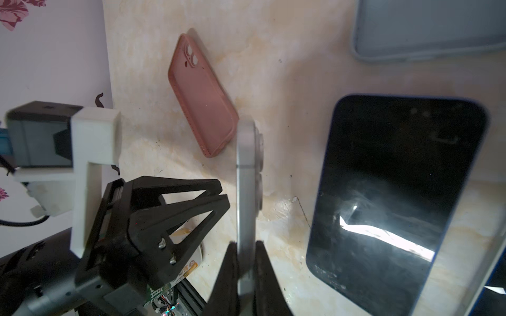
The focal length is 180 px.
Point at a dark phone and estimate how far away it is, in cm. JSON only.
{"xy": [403, 145], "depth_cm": 10.8}
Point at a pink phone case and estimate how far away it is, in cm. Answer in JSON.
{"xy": [211, 115], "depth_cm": 23.5}
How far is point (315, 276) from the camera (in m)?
0.159
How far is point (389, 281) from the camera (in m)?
0.122
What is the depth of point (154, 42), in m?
0.313
